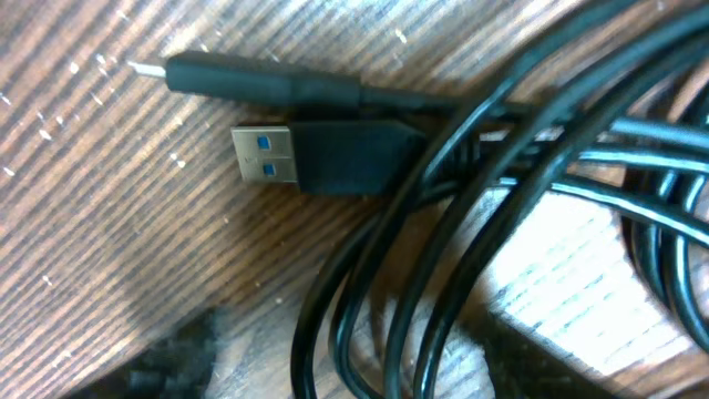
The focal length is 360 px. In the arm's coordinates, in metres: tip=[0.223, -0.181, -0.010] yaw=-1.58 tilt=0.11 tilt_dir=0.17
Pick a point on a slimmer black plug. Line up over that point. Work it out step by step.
Slimmer black plug: at (211, 75)
Going straight down, the gripper lands at: (352, 327)
Error right in the image ≈ -0.026 m
Error up in the image ≈ 0.063 m
Image right, in the arm's axes = (cos(yaw), sin(yaw)) = (cos(-1.58), sin(-1.58)) = (-0.009, -1.000)
Image up, in the arm's axes = (-sin(yaw), cos(yaw)) = (1.000, -0.009)
Move = error right × image right + error up × image up = -0.026 × (-0.009, -1.000) + 0.063 × (1.000, -0.009) = (0.063, 0.025) m
New position = tip + move = (0.223, -0.181) + (0.063, 0.025) = (0.286, -0.156) m
Distance to move = √(0.063² + 0.025²) = 0.068 m
Already lined up (within 0.02 m)? 0.068 ≥ 0.02, so no
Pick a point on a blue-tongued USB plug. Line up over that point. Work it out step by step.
Blue-tongued USB plug: at (266, 155)
Going straight down, the gripper lands at: (352, 327)
Error right in the image ≈ -0.017 m
Error up in the image ≈ 0.047 m
Image right, in the arm's axes = (cos(yaw), sin(yaw)) = (cos(-1.58), sin(-1.58)) = (-0.009, -1.000)
Image up, in the arm's axes = (-sin(yaw), cos(yaw)) = (1.000, -0.009)
Move = error right × image right + error up × image up = -0.017 × (-0.009, -1.000) + 0.047 × (1.000, -0.009) = (0.047, 0.017) m
New position = tip + move = (0.223, -0.181) + (0.047, 0.017) = (0.270, -0.164) m
Distance to move = √(0.047² + 0.017²) = 0.050 m
Already lined up (within 0.02 m)? 0.050 ≥ 0.02, so no
